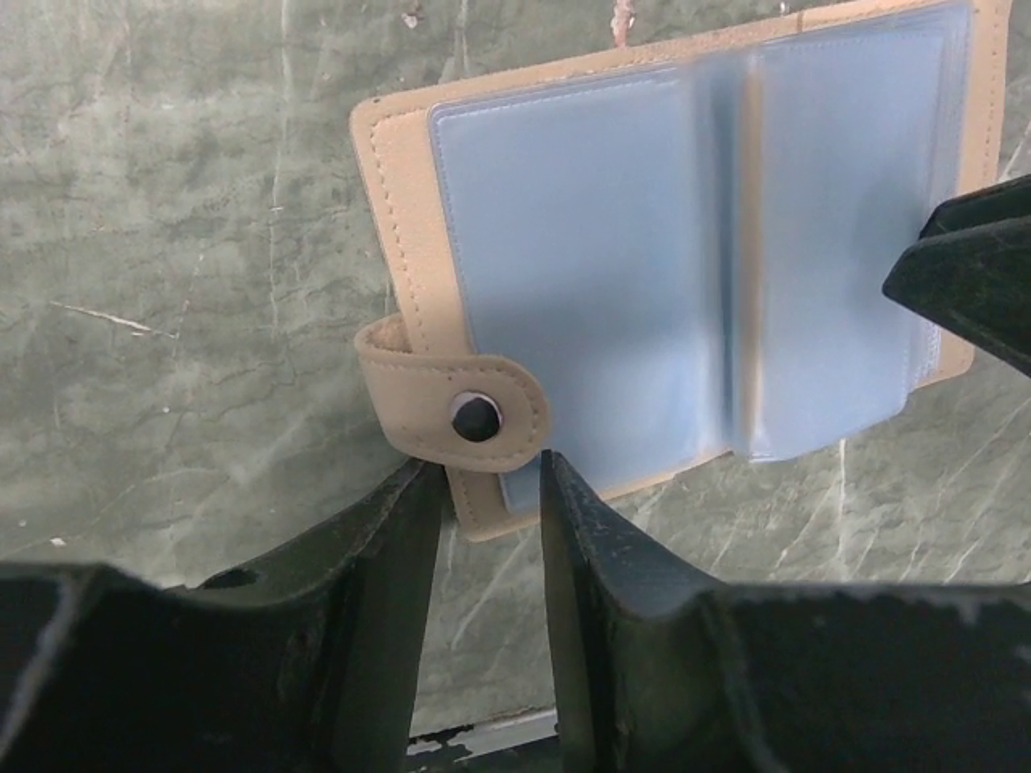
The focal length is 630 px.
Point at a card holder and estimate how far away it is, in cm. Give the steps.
Location: (661, 245)
Edge pixels: (656, 45), (739, 452)
Size in pixels = sqrt((739 - 656)**2 + (452 - 45)**2) = 415 px
True size ~ 10.4 cm
Distance = focal length * true size / size in pixels = 630 * 10.4 / 415 = 15.8 cm
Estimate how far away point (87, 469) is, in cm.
12.9
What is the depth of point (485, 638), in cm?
17.7
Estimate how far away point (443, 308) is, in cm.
13.7
